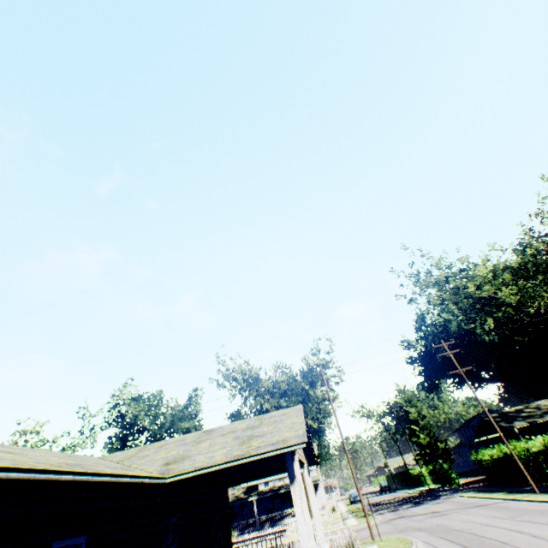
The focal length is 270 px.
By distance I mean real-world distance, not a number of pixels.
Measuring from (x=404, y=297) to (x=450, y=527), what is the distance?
30.1 metres

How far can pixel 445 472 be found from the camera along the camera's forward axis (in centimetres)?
3962

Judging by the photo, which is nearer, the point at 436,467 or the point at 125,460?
the point at 125,460

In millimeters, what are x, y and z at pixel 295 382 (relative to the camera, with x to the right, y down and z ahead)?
(3148, 15615, 39500)

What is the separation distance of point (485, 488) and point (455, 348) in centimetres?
4204

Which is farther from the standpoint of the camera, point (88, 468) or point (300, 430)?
point (300, 430)

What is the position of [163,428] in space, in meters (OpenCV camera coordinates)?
(-27.90, 38.89, 68.94)

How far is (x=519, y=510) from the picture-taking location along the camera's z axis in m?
16.6

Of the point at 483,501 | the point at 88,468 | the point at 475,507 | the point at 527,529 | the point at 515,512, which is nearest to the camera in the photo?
the point at 88,468

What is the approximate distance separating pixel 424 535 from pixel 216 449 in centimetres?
1611

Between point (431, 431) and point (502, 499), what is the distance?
1679 inches

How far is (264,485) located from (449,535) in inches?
1505

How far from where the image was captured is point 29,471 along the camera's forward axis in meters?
4.45

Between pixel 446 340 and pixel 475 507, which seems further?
pixel 446 340

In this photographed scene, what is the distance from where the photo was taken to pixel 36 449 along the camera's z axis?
409 inches

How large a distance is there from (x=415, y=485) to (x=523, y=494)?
42928mm

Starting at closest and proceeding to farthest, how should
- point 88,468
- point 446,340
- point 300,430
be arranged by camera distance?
point 88,468 → point 300,430 → point 446,340

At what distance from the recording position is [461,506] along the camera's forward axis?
2256 centimetres

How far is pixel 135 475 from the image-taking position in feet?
22.4

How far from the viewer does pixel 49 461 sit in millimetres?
6070

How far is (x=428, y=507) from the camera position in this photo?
2620cm

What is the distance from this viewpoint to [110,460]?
1260 centimetres

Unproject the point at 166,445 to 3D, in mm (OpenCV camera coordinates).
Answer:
(-4930, 7876, 12570)
